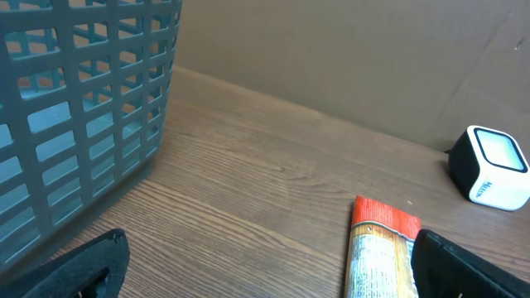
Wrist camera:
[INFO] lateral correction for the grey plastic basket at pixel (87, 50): Left
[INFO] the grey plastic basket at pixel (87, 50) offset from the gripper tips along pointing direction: 110 mm
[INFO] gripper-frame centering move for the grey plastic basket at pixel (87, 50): Left 113 mm, then up 55 mm
